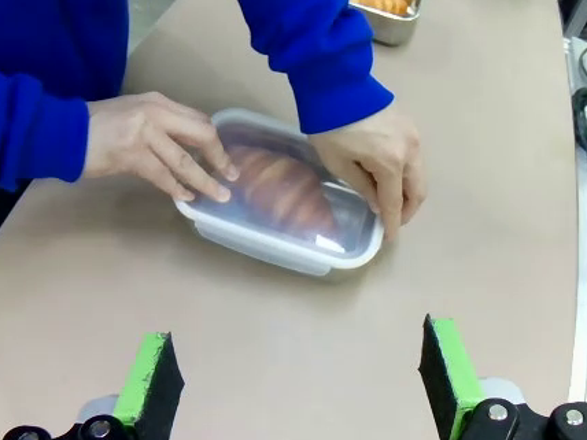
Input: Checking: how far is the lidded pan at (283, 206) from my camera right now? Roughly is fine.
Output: 46 centimetres
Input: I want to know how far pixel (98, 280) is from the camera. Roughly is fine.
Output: 44 centimetres
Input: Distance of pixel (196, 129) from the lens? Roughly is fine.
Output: 41 centimetres
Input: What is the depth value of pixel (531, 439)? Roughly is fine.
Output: 9 centimetres
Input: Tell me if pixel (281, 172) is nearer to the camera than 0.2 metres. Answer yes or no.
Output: No
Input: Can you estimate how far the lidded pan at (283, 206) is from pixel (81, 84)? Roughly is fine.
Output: 26 centimetres
